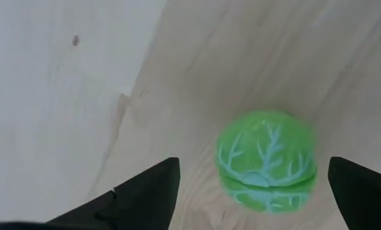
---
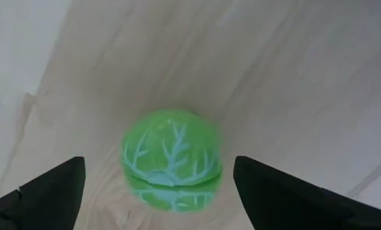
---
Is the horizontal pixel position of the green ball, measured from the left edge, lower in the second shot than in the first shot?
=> yes
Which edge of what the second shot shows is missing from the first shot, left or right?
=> right
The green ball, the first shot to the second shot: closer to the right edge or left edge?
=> left edge
